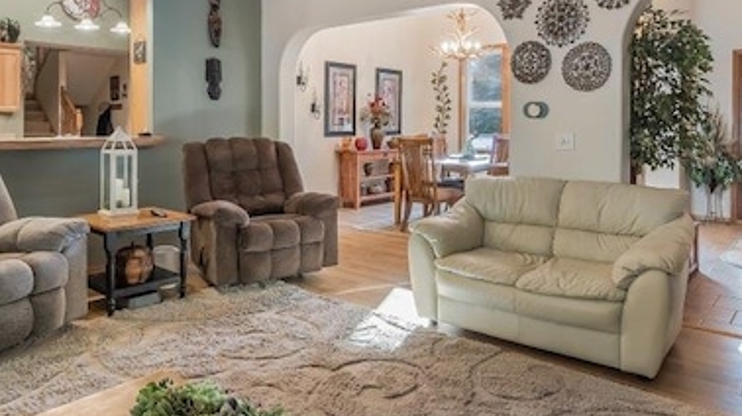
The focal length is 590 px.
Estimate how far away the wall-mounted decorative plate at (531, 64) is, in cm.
409.4
